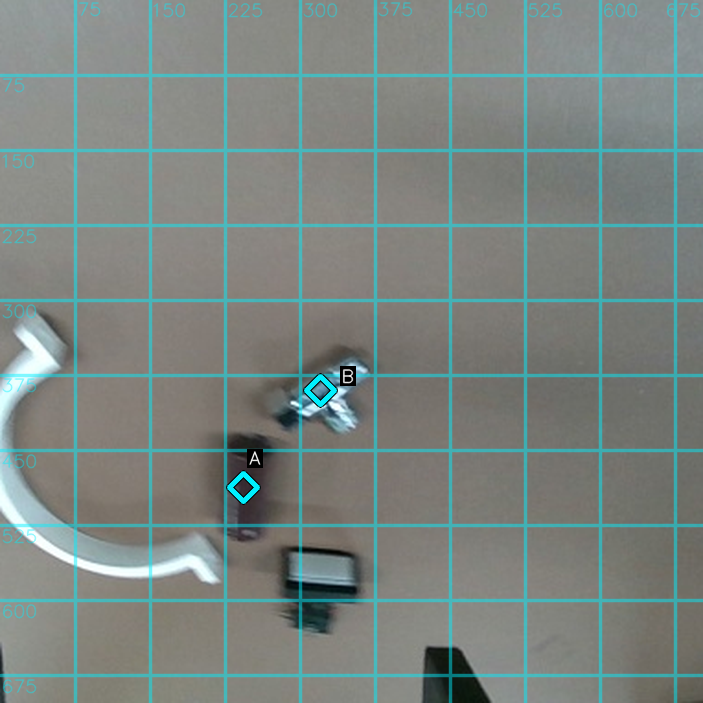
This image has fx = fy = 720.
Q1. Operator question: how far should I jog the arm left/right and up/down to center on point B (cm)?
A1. 4.5 cm right and 5.5 cm up

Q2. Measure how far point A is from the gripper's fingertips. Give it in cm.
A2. ~26.0 cm

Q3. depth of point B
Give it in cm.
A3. ~40.1 cm

